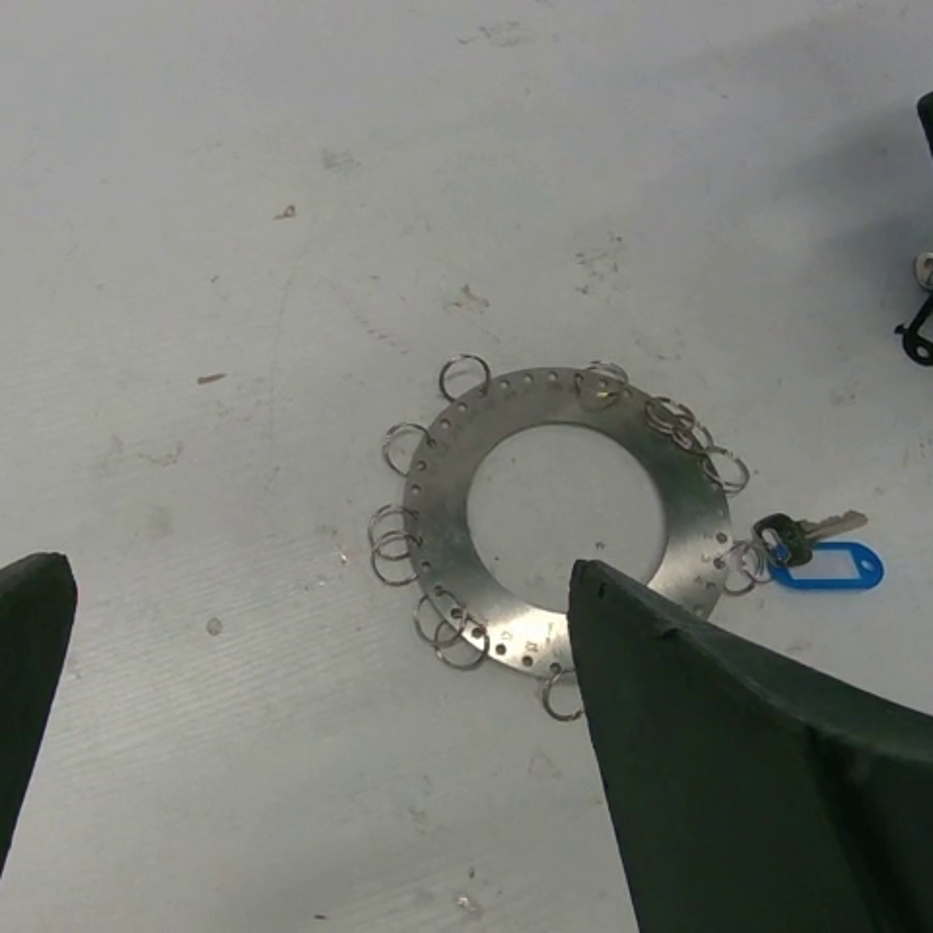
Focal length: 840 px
Q1. Operator check: the blue-tagged key @ (869, 568) left or right of TCP?
A1. right

Q2. How much approach distance remains between the fingertips and the blue-tagged key @ (869, 568) (centimeters)?
A2. approx. 11.9 cm

